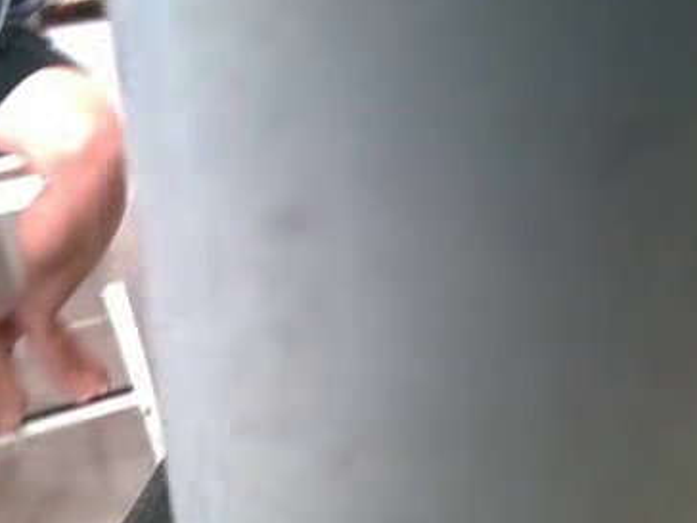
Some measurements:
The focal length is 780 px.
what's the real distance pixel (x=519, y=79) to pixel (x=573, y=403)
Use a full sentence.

The direct distance between pixel (x=519, y=79) and pixel (x=573, y=403) works out to 2.0 cm.

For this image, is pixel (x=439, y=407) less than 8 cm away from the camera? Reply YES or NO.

YES.

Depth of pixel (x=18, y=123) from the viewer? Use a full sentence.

Pixel (x=18, y=123) appears at a camera distance of 95.3 cm.

